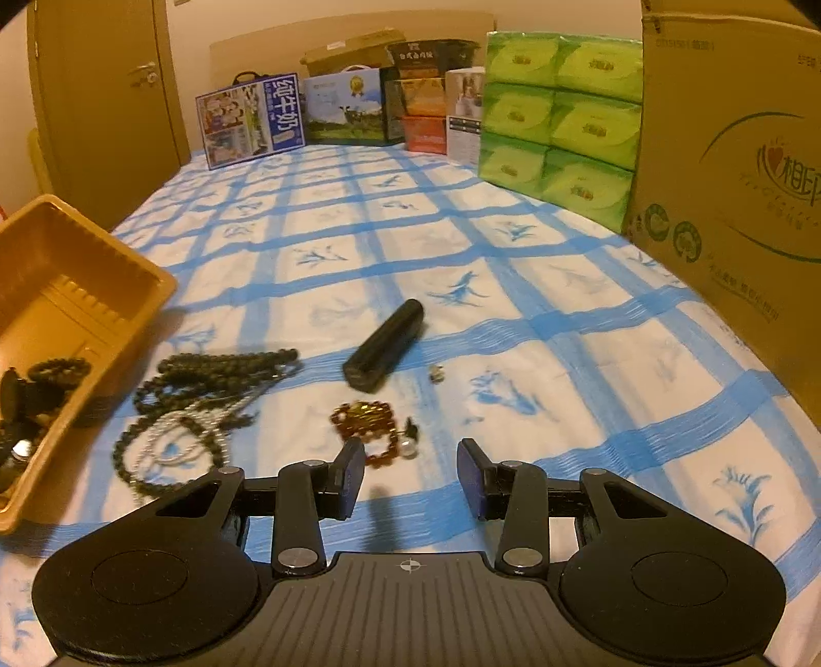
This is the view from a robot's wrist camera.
The blue checked cloth and the yellow tray at (98, 316): which one is nearer to the camera? blue checked cloth
1.2 centimetres wide hole, the black cylinder pass or not
Return a boolean. false
What's the 3D distance the cardboard box at (699, 221) to the black cylinder at (377, 355)? (in centimetres) No need to be exact. Number only. 32
